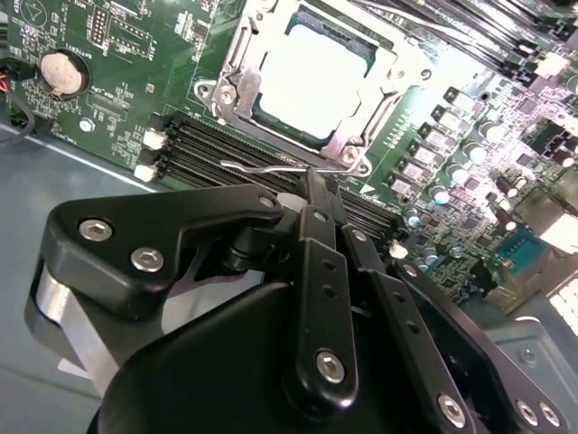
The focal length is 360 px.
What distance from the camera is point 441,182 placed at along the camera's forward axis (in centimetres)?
19.9

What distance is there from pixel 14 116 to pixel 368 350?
0.707 feet

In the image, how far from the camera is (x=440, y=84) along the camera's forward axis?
0.171m

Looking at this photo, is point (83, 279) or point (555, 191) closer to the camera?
point (83, 279)

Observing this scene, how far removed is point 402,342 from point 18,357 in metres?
0.117

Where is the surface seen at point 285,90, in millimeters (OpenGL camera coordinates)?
(-1, 59, -171)

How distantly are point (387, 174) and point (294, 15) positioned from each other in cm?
9.4

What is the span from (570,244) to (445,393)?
0.161m

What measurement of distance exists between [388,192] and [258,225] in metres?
0.119

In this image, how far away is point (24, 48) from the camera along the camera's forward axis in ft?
0.577

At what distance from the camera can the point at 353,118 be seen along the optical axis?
0.177 m

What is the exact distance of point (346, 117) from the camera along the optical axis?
176 millimetres

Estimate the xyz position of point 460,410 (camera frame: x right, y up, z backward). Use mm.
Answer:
(32, -36, -66)

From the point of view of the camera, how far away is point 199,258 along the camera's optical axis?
0.099 m

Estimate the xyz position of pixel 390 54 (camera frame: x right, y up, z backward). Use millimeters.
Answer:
(47, 73, -161)

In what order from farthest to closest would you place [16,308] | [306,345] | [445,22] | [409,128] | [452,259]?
[452,259]
[409,128]
[445,22]
[16,308]
[306,345]

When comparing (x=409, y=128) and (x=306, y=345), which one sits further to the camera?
(x=409, y=128)

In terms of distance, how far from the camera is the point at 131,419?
0.162ft

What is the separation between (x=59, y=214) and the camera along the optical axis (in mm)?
70

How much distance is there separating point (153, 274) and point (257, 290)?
0.025 meters

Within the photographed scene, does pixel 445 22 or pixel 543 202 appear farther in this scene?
pixel 543 202

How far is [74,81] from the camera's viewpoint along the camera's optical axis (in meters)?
0.177

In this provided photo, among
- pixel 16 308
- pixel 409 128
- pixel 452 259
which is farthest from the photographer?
pixel 452 259
